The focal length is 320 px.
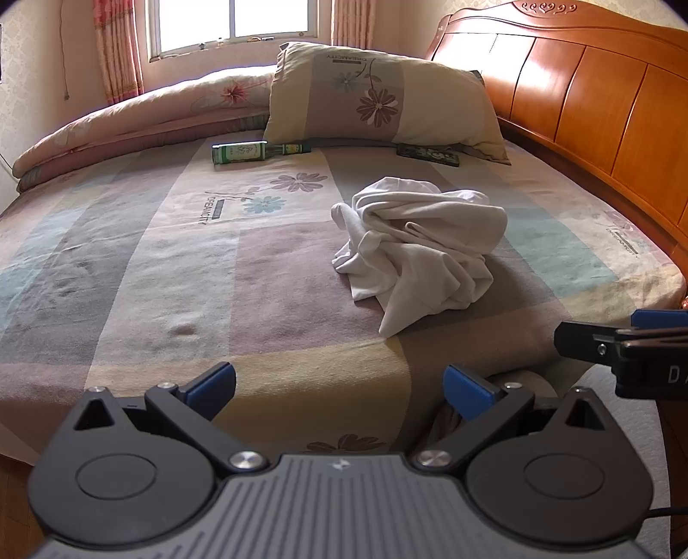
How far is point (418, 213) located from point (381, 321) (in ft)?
0.397

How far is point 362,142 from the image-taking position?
77.9 cm

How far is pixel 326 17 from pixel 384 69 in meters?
2.038

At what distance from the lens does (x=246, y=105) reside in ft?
2.812

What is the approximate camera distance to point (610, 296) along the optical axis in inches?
14.28

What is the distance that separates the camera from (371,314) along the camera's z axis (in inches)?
13.52

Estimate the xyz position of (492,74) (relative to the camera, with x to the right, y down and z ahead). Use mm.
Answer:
(649, -920, 1022)

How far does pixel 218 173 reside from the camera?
65.4 cm

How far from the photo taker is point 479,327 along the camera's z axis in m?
0.332

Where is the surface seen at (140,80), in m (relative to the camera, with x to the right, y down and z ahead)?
(-1.565, -1.646, 1.739)

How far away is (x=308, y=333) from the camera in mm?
326

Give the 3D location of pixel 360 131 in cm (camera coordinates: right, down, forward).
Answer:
(5.2, -40.6, 75.0)

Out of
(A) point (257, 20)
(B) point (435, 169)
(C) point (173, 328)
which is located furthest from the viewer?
(A) point (257, 20)

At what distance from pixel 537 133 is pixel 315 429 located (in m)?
1.151

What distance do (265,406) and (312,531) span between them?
0.249m

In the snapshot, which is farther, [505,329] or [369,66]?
[369,66]

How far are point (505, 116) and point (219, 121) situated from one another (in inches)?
41.95

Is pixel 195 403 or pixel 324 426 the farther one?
pixel 324 426

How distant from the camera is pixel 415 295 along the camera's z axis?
0.308 meters

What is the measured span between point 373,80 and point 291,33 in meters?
2.076

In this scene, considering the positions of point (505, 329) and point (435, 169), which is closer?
point (505, 329)

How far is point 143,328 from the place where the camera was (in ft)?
1.035

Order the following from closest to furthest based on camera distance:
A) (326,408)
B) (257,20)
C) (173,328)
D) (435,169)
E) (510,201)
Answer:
1. (326,408)
2. (173,328)
3. (510,201)
4. (435,169)
5. (257,20)
